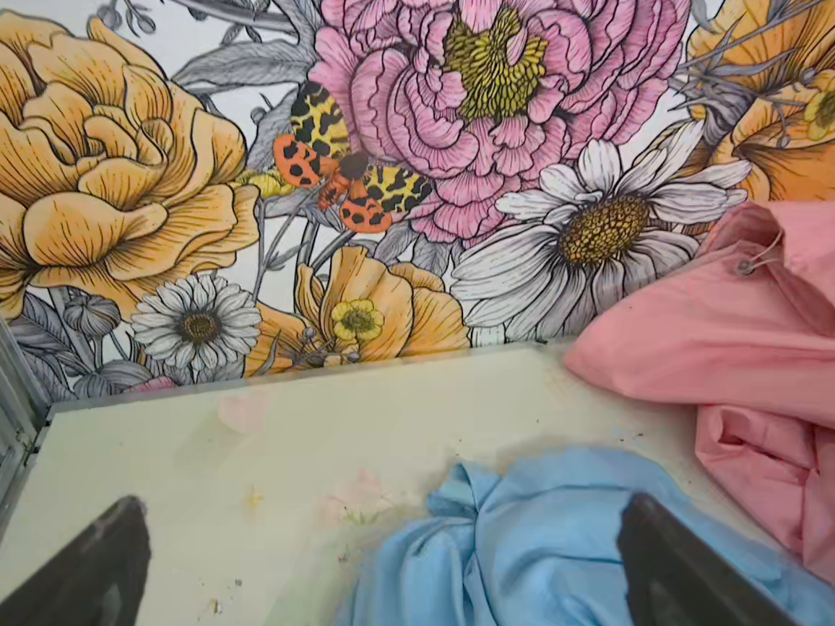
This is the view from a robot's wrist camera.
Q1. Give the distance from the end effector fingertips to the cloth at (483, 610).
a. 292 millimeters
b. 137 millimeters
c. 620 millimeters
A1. a.

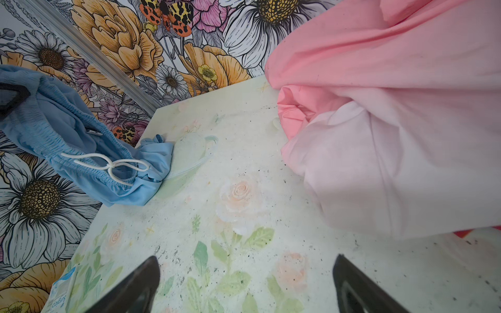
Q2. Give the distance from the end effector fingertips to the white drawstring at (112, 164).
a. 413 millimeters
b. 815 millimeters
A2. a.

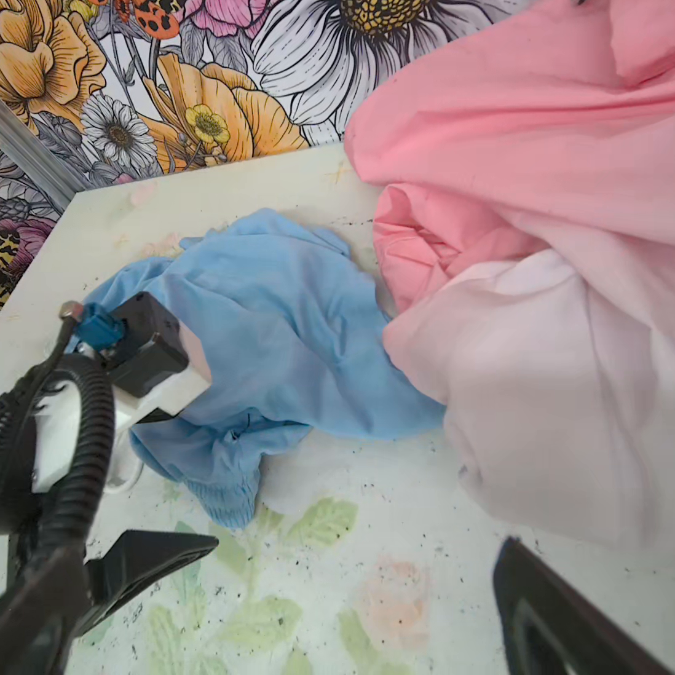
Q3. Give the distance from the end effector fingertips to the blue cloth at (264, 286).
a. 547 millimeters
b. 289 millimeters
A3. b.

